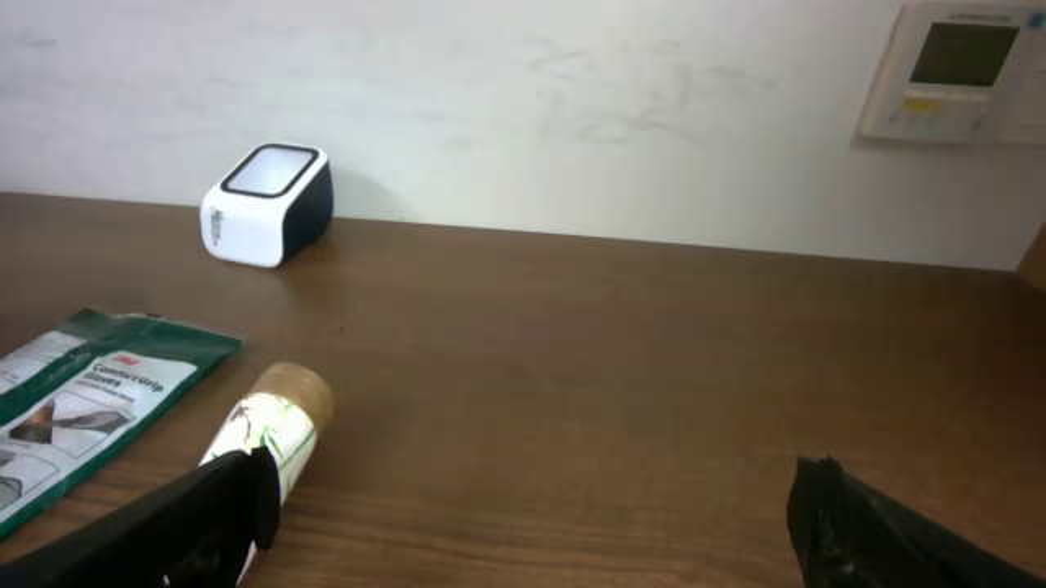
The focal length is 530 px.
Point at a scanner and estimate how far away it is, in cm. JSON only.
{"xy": [267, 203], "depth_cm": 49.4}
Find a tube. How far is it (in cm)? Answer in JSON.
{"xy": [268, 428], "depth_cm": 27.3}
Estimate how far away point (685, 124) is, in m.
0.56
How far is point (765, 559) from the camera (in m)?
0.27
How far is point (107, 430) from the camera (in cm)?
30.7
